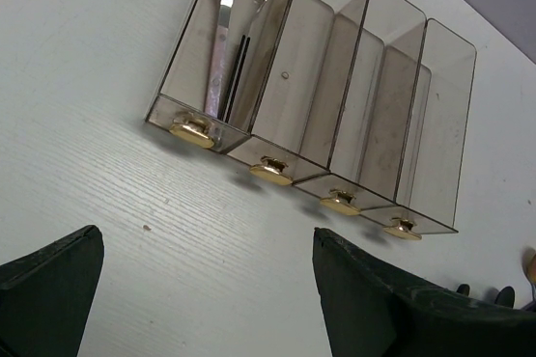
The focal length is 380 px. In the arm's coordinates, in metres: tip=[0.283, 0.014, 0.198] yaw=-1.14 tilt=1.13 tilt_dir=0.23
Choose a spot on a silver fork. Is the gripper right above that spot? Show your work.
Silver fork: at (225, 26)
Spot straight below the gripper: (127, 254)
Offset right in the image ≈ 0.079 m
Offset up in the image ≈ 0.221 m
Image right, in the arm's axes = (cos(yaw), sin(yaw)) = (cos(-1.14), sin(-1.14)) = (0.418, -0.909)
Image up, in the arm's axes = (-sin(yaw), cos(yaw)) = (0.909, 0.418)
Move = offset right * image right + offset up * image up = 0.079 * (0.418, -0.909) + 0.221 * (0.909, 0.418) = (0.234, 0.021) m
Target = tip + move = (0.283, 0.014) + (0.234, 0.021) = (0.517, 0.035) m
Distance to move = sqrt(0.234^2 + 0.021^2) = 0.235 m
Lined up (within 0.02 m)? 0.235 >= 0.02, so no
